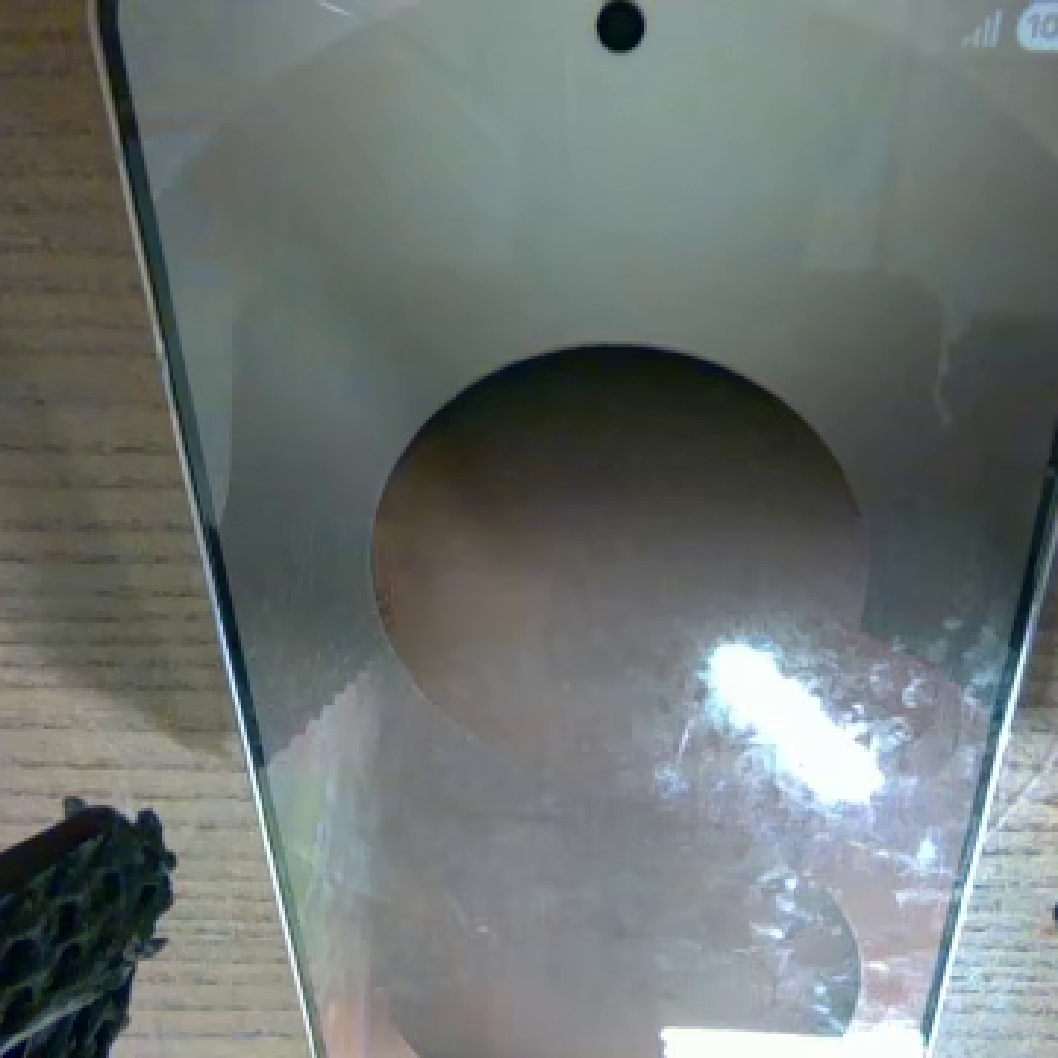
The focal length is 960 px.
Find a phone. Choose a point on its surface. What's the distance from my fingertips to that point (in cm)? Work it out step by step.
Where the fingertips would meet: pixel (606, 867), depth ≈ 9.5 cm
Phone: pixel (630, 274), depth ≈ 8.0 cm
Ahead = object depth - fingertip depth = 8.0 - 9.5 = -1.5 cm
Right of the fingertips ≈ 0.2 cm
Down from the fingertips ≈ -5.5 cm
Straight-line distance = √(ahead² + right² + down²) = √((-1.5)² + 0.2² + (-5.5)²) = 5.7 cm
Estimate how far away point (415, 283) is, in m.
0.082
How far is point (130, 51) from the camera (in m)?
0.075
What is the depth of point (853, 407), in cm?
8.4
